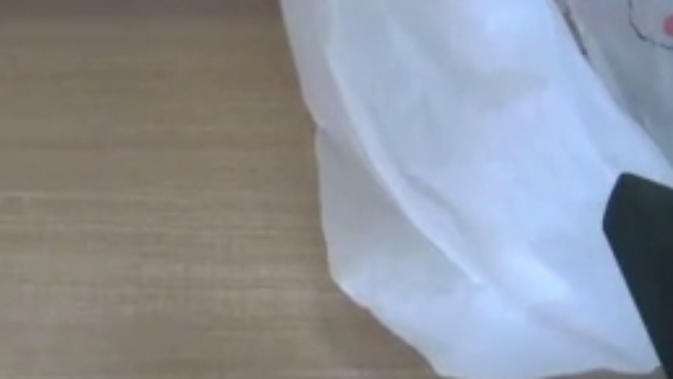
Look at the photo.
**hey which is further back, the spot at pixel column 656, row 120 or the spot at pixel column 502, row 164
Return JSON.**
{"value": "spot at pixel column 656, row 120"}

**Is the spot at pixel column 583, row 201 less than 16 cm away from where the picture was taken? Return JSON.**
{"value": false}

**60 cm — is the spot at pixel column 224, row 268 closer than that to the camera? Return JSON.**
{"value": true}

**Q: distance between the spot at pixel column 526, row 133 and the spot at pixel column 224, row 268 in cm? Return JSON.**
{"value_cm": 15.1}

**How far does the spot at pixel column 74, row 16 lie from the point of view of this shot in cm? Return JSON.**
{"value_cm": 50.9}

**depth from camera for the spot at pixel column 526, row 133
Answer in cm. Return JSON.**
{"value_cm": 36.2}

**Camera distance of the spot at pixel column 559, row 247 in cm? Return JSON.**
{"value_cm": 36.6}

